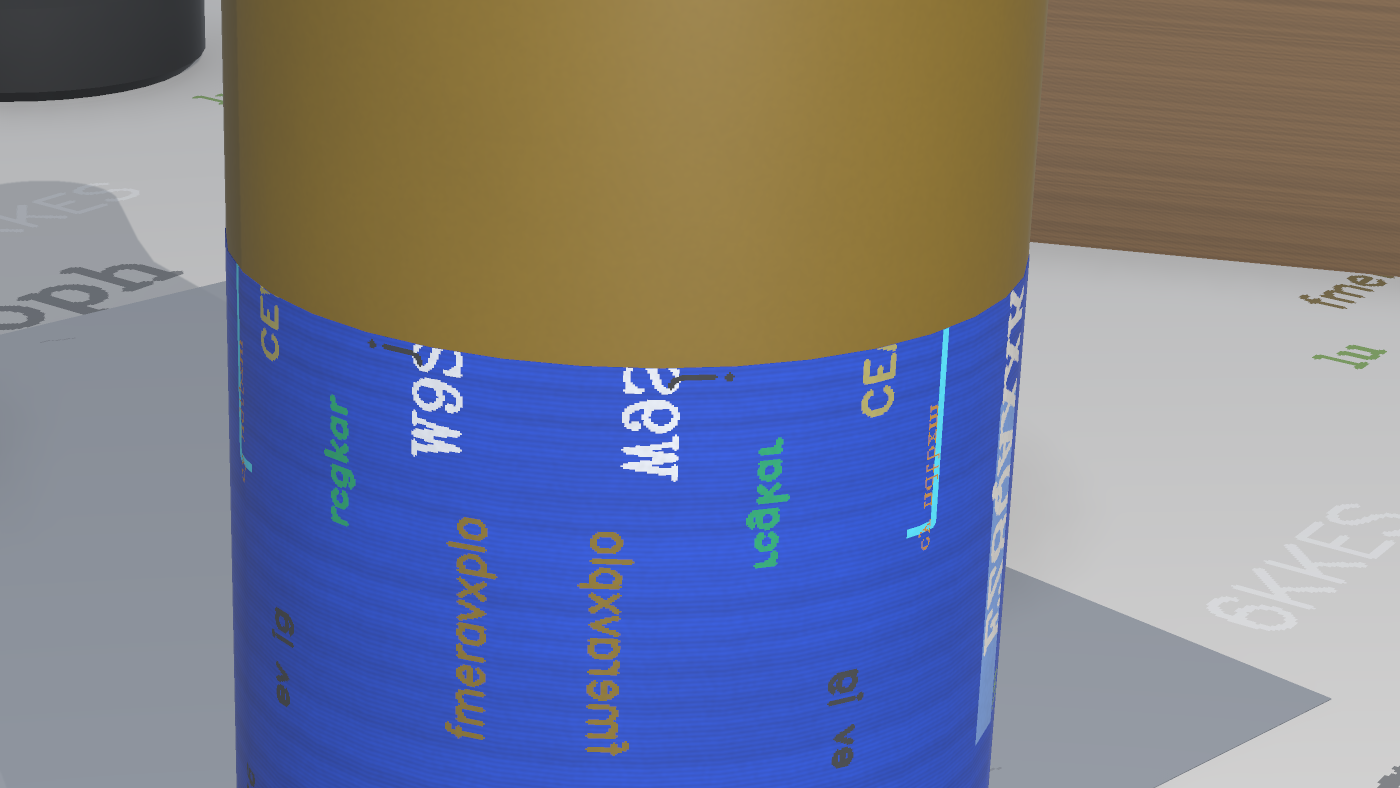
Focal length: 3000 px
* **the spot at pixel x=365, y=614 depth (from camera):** 308 mm.
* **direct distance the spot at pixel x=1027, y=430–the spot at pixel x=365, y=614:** 420 mm.
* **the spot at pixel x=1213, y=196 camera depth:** 838 mm.
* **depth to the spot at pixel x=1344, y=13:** 814 mm.
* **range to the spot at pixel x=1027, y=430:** 713 mm.
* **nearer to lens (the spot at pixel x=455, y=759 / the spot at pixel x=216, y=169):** The spot at pixel x=455, y=759.
